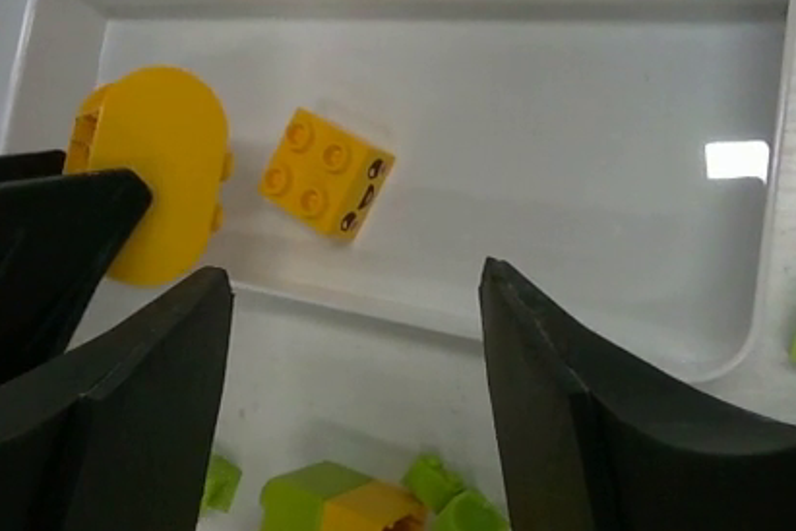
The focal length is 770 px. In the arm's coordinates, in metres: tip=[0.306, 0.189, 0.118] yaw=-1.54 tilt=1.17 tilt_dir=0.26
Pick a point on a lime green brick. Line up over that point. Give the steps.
Lime green brick: at (293, 497)
Going straight down, the gripper lands at: (515, 310)
Error right in the picture ≈ -0.060 m
Error up in the picture ≈ -0.052 m
Picture right, in the arm's axes = (cos(yaw), sin(yaw)) = (cos(-1.54), sin(-1.54)) = (0.031, -1.000)
Picture up, in the arm's axes = (-sin(yaw), cos(yaw)) = (1.000, 0.031)
Move = error right * picture right + error up * picture up = -0.060 * (0.031, -1.000) + (-0.052) * (1.000, 0.031) = (-0.054, 0.058) m
Goal = tip + move = (0.306, 0.189) + (-0.054, 0.058) = (0.252, 0.247) m
Length of the move = sqrt((-0.054)^2 + 0.058^2) = 0.079 m
Lined up already (within 0.02 m)? 0.079 >= 0.02, so no
